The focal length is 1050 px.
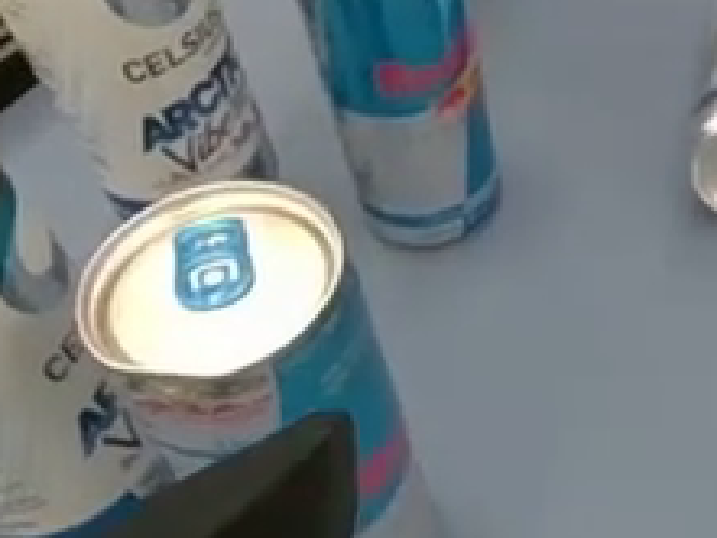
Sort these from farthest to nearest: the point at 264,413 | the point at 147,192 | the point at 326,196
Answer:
the point at 326,196, the point at 147,192, the point at 264,413

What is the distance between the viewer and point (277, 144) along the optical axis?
437mm

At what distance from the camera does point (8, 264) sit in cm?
22.8

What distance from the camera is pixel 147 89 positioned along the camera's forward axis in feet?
1.05

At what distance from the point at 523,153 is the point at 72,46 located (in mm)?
170

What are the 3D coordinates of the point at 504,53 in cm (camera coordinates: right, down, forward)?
(6.3, -9.2, 44.6)

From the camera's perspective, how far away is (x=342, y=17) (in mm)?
312

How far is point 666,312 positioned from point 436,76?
11.0cm

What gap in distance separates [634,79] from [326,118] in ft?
0.42

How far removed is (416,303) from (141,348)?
0.18 meters

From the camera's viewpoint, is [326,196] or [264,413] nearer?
[264,413]

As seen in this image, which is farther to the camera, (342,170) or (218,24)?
(342,170)

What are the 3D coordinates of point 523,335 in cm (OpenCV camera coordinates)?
(5.6, 2.2, 35.2)

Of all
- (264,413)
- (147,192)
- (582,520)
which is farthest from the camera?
(147,192)

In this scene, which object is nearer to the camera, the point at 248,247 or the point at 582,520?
the point at 248,247

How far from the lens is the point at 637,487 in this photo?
1.010 ft

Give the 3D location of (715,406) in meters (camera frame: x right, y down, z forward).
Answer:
(0.112, 0.044, 0.319)

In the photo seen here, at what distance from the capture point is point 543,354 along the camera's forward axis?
0.35 metres

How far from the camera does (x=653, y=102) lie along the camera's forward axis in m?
0.41

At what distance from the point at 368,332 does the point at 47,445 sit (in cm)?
8.2

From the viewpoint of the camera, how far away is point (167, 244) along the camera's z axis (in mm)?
220

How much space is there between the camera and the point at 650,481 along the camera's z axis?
0.31 meters

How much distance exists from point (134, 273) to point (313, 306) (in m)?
0.04
